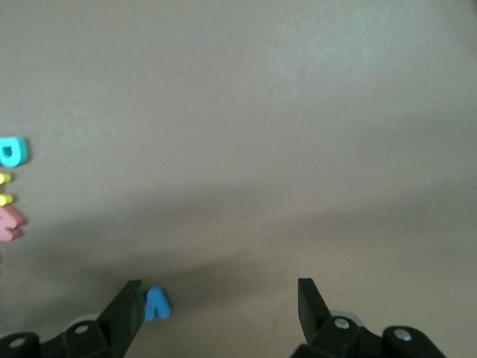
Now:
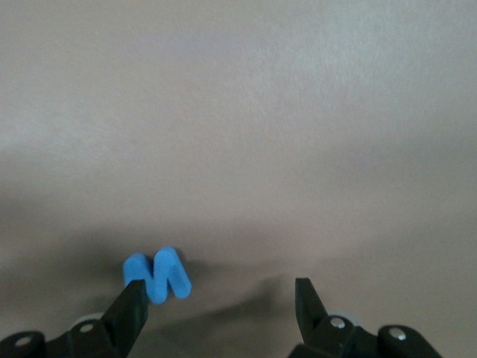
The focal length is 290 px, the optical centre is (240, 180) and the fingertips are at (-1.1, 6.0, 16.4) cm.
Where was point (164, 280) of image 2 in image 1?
[153, 308]
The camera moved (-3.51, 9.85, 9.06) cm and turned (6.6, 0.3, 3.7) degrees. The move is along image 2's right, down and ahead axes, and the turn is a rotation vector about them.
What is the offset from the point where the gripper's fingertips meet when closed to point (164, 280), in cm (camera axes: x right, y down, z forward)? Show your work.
Match in image 1: (153, 308)
Lens distortion: small
With the camera's turn undone = (153, 308) rotated by (-6.6, -0.3, -3.7) degrees = (156, 356)
Parallax in y = 356 − 280 = 76 px
Pixels from centre = 356 − 180 = 176 px
Depth = (focal length × move down − pixels from centre × move ahead) ÷ parallax = (290 × 9.85 − 176 × 9.06) ÷ 76 = (2856.5 − 1594.56) ÷ 76 = 1261.94 ÷ 76 = 16.6 cm
Right of the camera = (x − centre x) × depth ÷ focal length = (164 − 240) × 16.6 ÷ 290 = -4.4 cm
Down from the camera = (y − centre y) × depth ÷ focal length = (280 − 180) × 16.6 ÷ 290 = 5.7 cm
From the fingertips = (right, down, depth) − fingertips = (-4.4, 5.7, 16.6) − (-1.1, 6.0, 16.4) = (-3.3, -0.3, 0.2) cm
Between the fingers? maybe
